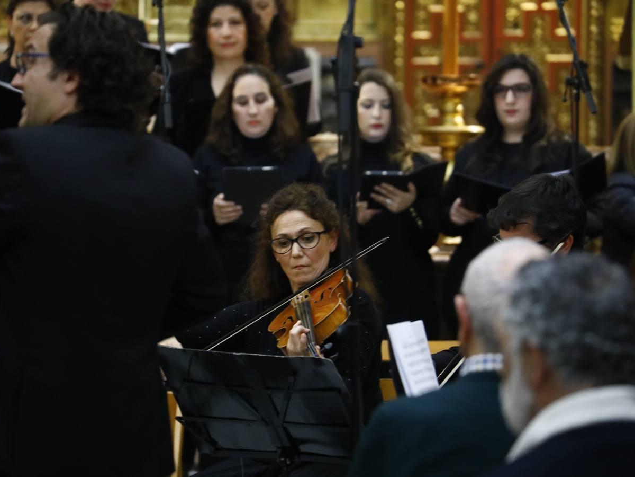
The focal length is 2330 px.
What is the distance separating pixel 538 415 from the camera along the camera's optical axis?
11.3 ft

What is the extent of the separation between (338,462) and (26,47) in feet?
4.99

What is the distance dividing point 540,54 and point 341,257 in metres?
8.79

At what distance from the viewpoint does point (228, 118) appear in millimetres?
10280

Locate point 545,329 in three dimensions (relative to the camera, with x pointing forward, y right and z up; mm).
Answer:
(3277, 321, -128)

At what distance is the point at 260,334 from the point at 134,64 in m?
2.59

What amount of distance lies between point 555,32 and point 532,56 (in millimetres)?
236

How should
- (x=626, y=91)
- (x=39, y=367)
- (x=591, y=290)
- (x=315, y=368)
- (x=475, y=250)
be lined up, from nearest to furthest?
1. (x=591, y=290)
2. (x=39, y=367)
3. (x=315, y=368)
4. (x=475, y=250)
5. (x=626, y=91)

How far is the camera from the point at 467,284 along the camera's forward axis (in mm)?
3870

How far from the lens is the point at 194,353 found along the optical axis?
20.3 feet

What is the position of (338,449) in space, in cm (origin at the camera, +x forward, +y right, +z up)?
(613, 5, -55)

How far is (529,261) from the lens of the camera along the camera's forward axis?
11.4ft

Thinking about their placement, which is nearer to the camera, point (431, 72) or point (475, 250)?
point (475, 250)

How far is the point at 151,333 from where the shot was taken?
186 inches

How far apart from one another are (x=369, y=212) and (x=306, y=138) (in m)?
1.18

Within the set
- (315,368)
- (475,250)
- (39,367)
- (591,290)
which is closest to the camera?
(591,290)

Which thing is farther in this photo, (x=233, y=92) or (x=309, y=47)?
(x=309, y=47)

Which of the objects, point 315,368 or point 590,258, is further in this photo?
point 315,368

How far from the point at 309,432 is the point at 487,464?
239 cm

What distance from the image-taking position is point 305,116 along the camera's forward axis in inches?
420

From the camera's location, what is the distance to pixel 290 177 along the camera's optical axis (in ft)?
32.8

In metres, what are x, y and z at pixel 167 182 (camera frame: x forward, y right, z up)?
(4.70, -0.30, 0.11)

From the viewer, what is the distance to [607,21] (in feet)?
51.4
